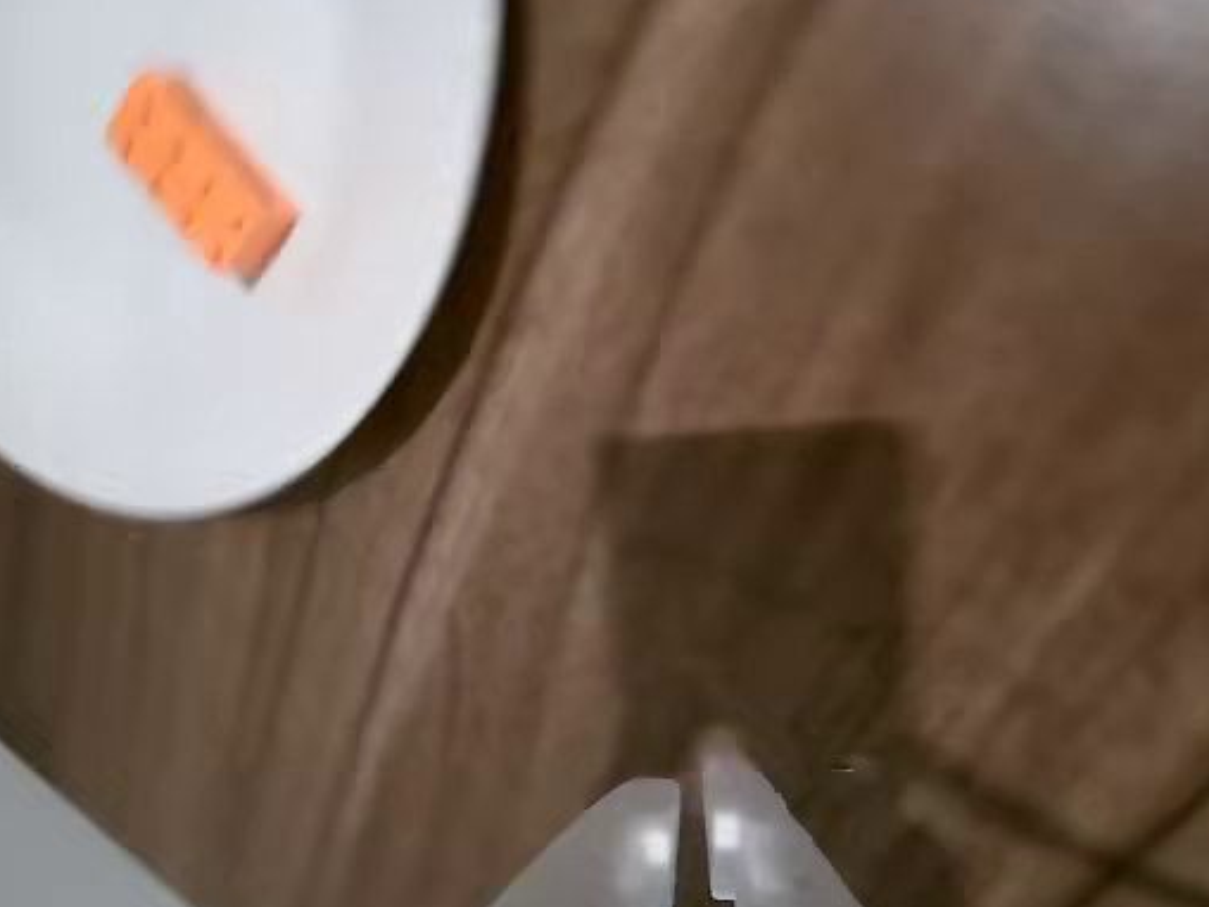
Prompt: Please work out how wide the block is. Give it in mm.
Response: about 22 mm

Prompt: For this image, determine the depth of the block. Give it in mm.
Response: about 163 mm

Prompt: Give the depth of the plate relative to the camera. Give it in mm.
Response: about 157 mm

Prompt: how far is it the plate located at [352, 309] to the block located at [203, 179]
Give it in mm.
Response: about 41 mm

